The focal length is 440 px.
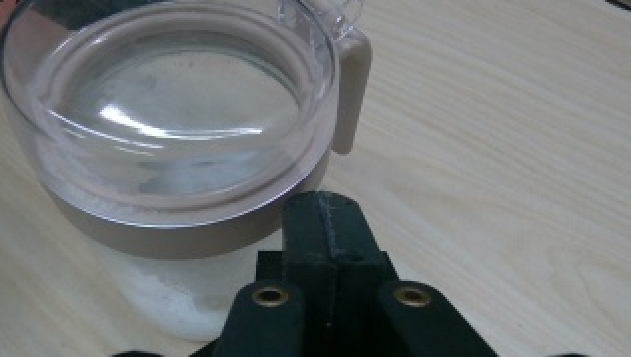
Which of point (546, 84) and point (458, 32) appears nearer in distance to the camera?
point (546, 84)

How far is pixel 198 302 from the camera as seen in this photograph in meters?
0.125

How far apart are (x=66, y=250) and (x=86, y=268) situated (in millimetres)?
13

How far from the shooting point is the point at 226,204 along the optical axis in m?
0.088

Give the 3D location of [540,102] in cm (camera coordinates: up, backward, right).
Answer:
(4.4, -26.7, 13.0)

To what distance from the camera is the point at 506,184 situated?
22.7 cm

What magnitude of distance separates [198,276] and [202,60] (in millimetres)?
52

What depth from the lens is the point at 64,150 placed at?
4.04 inches

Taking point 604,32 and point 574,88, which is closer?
point 574,88

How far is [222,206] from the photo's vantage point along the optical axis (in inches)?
3.45

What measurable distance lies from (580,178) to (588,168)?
1.0 cm

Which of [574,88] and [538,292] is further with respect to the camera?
[574,88]

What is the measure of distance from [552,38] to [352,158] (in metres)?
0.182

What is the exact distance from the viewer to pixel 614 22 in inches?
12.91

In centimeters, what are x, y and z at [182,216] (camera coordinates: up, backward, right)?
(-0.8, -8.5, -2.7)

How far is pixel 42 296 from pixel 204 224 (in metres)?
0.124

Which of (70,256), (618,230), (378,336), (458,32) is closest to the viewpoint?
(378,336)

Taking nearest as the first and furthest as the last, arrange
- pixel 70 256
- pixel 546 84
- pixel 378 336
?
pixel 378 336 → pixel 70 256 → pixel 546 84

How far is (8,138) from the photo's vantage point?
20.7 centimetres

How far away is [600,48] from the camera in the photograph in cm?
30.7

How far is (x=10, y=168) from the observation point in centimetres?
19.7

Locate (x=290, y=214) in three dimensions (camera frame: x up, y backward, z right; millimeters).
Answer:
(-8, -91, -5)

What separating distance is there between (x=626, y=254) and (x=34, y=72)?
0.247 meters
